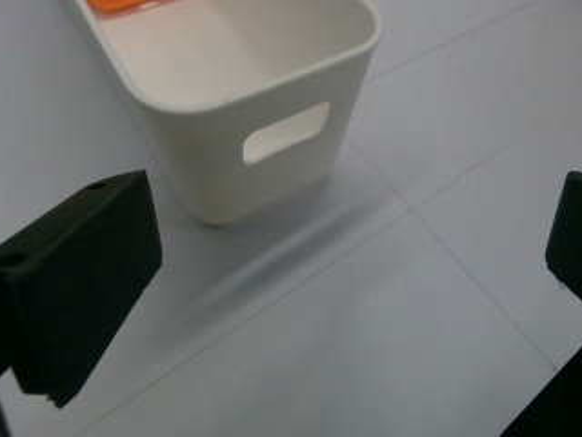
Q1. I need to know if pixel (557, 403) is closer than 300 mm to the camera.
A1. Yes.

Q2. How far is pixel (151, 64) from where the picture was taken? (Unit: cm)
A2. Close to 26.1 cm.

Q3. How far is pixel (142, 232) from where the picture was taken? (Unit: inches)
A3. I'd say 3.4 in.

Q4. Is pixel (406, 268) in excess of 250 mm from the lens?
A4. No.

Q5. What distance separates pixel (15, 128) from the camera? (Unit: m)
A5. 0.235 m.

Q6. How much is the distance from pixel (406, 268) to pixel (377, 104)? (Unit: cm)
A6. I'd say 11.4 cm.

